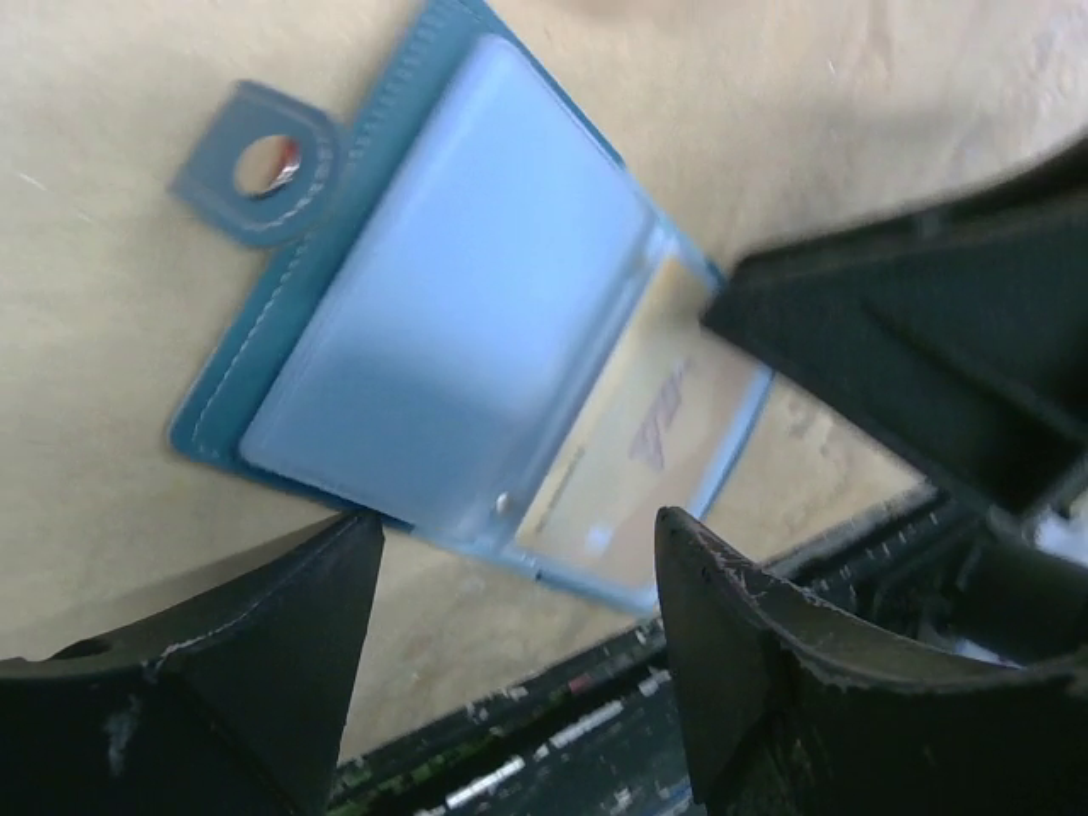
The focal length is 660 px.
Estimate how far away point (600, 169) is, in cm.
15.4
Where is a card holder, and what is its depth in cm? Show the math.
Pixel: (413, 361)
Opposite edges: (389, 518), (545, 74)
Size in pixels = sqrt((545 - 389)^2 + (518 - 74)^2) = 471 px
Actual size ≈ 10.2 cm
Distance from the camera = focal length * actual size / size in pixels = 660 * 10.2 / 471 = 14.3 cm
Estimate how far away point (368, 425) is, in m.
0.137
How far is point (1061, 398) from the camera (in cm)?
12.8
